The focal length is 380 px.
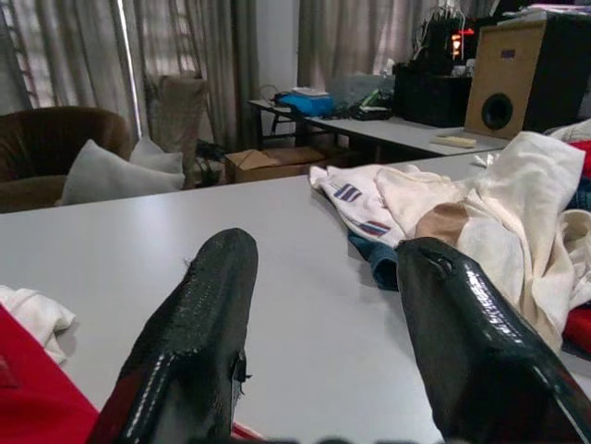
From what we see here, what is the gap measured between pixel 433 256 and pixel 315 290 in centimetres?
33.0

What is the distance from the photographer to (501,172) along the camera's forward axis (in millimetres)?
490

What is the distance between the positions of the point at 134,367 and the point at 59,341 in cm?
33.0

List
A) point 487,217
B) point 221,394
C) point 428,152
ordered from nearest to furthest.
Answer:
1. point 221,394
2. point 487,217
3. point 428,152

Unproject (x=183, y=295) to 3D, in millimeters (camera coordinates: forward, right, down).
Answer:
(69, -21, 13)

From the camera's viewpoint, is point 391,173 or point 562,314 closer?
point 562,314

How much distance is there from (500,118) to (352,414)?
1166 millimetres

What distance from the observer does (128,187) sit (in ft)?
3.836

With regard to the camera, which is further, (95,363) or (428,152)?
(428,152)

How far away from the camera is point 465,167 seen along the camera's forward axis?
0.852 metres

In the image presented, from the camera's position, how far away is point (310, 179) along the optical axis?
764mm

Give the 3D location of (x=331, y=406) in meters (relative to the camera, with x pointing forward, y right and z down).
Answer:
(0.270, 0.023, 0.132)

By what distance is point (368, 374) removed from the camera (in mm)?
298

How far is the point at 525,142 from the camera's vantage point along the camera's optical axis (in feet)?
1.580

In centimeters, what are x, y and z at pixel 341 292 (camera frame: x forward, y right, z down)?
(40.4, 4.5, 7.6)

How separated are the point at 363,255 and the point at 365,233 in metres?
0.039

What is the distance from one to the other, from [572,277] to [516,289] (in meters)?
0.051

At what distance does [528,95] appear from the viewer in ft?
3.521

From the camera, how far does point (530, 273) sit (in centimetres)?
33.7

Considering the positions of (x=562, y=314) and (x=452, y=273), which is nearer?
(x=452, y=273)

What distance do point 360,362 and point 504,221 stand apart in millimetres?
226

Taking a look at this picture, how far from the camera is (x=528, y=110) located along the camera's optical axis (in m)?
1.092

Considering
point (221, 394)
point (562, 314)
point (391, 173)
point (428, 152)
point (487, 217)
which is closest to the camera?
point (221, 394)
